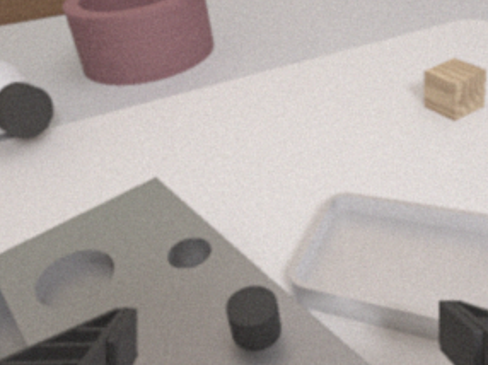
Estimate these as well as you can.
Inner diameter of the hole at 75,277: 1 inch
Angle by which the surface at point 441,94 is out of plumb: 0 deg
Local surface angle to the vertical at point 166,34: 0 deg
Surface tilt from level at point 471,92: 90 deg
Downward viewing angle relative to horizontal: 35 deg
